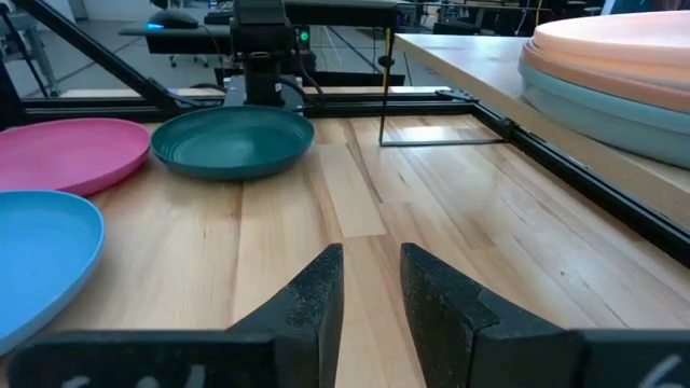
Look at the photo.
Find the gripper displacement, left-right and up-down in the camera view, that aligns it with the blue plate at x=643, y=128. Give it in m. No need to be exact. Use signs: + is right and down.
[0.11, -0.03]

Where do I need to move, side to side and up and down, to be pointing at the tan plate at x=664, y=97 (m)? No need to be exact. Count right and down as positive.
[0.11, -0.04]

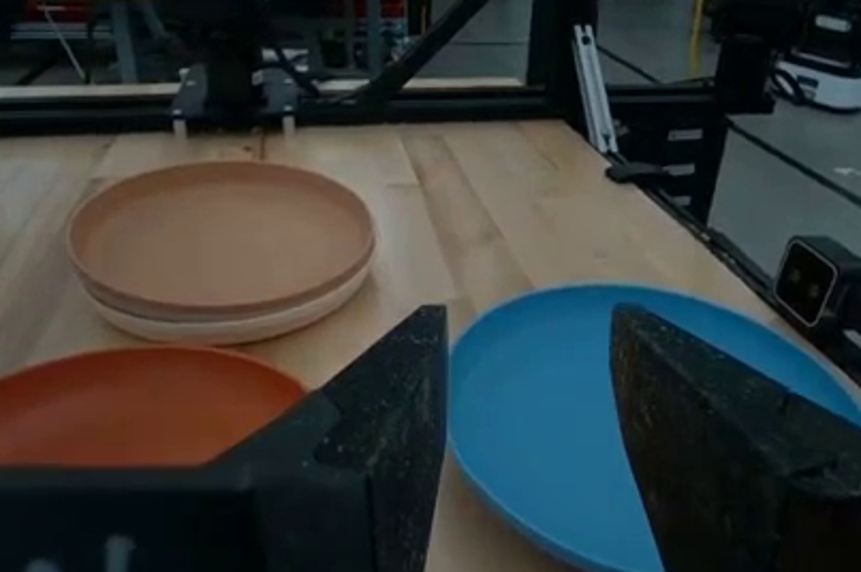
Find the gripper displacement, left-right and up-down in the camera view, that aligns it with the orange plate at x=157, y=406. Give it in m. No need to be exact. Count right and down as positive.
[-0.16, 0.14]

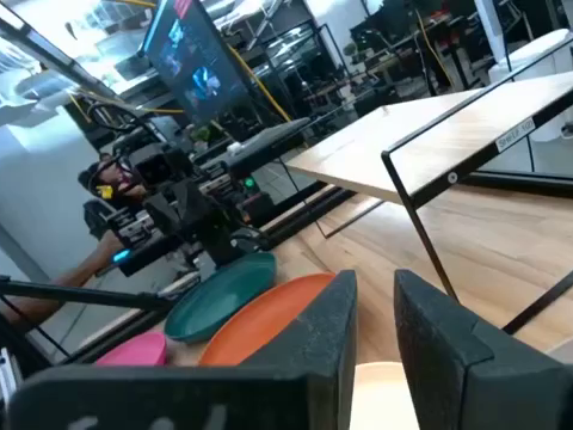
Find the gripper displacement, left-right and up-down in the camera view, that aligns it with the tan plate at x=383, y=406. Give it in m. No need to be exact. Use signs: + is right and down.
[0.02, 0.19]

